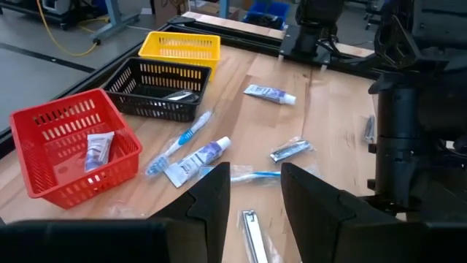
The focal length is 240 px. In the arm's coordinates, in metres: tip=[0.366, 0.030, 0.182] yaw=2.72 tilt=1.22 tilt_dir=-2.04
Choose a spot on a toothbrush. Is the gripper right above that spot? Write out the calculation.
Toothbrush: at (181, 140)
Going straight down, the gripper lands: below the picture
Offset right in the picture ≈ -0.073 m
Offset up in the picture ≈ 0.193 m
Picture right, in the arm's axes = (cos(yaw), sin(yaw)) = (cos(2.72), sin(2.72)) = (-0.912, 0.409)
Picture up, in the arm's axes = (-sin(yaw), cos(yaw)) = (-0.409, -0.912)
Move = offset right × picture right + offset up × picture up = -0.073 × (-0.912, 0.409) + 0.193 × (-0.409, -0.912) = (-0.012, -0.206) m
New position = tip + move = (0.366, 0.030) + (-0.012, -0.206) = (0.354, -0.176) m
Length of the move = √((-0.012)² + (-0.206)²) = 0.206 m
Lined up (within 0.02 m)? 0.206 ≥ 0.02, so no
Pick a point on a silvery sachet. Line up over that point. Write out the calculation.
Silvery sachet: at (290, 149)
Going straight down, the gripper lands: below the picture
Offset right in the picture ≈ 0.092 m
Offset up in the picture ≈ 0.193 m
Picture right, in the arm's axes = (cos(yaw), sin(yaw)) = (cos(2.72), sin(2.72)) = (-0.912, 0.409)
Picture up, in the arm's axes = (-sin(yaw), cos(yaw)) = (-0.409, -0.912)
Move = offset right × picture right + offset up × picture up = 0.092 × (-0.912, 0.409) + 0.193 × (-0.409, -0.912) = (-0.163, -0.138) m
New position = tip + move = (0.366, 0.030) + (-0.163, -0.138) = (0.203, -0.108) m
Length of the move = √((-0.163)² + (-0.138)²) = 0.214 m
Lined up before the move (within 0.02 m)? 0.214 ≥ 0.02, so no
